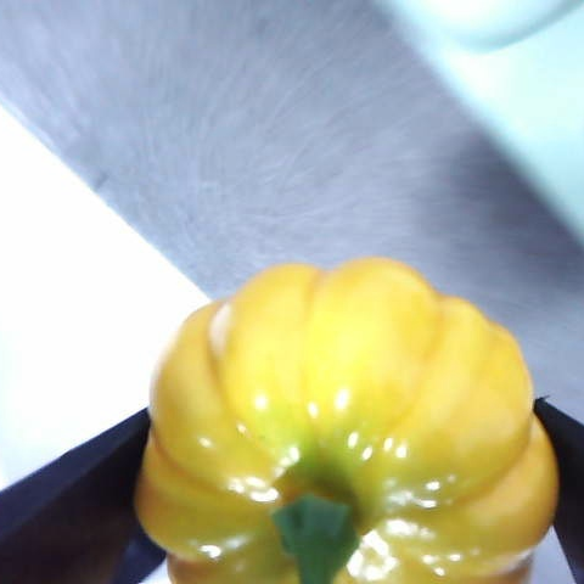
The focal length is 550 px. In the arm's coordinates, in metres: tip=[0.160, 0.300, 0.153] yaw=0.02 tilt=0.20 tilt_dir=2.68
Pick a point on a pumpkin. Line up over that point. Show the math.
Pumpkin: pixel (346, 420)
Spot straight below the gripper: (347, 422)
Gap right in the picture ≈ 0.004 m
Gap up in the picture ≈ 0.019 m
Picture right, in the arm's axes = (cos(yaw), sin(yaw)) = (cos(0.02), sin(0.02)) = (1.000, 0.020)
Picture up, in the arm's axes = (-sin(yaw), cos(yaw)) = (-0.020, 1.000)
Move = gap right × picture right + gap up × picture up = 0.004 × (1.000, 0.020) + 0.019 × (-0.020, 1.000) = (0.004, 0.019) m
Goal = tip + move = (0.160, 0.300) + (0.004, 0.019) = (0.164, 0.319) m
Length of the move = √(0.004² + 0.019²) = 0.019 m
Lined up before the move (within 0.02 m)? 0.019 < 0.02, so yes
